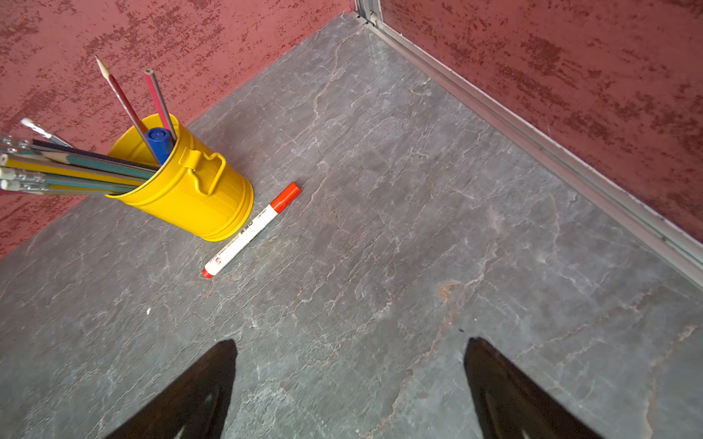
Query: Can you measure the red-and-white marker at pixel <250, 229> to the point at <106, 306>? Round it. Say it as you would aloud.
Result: Twenty-four centimetres.
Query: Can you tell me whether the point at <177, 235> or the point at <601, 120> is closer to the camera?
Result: The point at <601, 120>.
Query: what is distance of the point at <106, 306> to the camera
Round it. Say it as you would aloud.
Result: Thirty-four centimetres.
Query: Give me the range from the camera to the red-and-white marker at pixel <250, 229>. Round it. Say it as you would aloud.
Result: Twenty-nine centimetres.
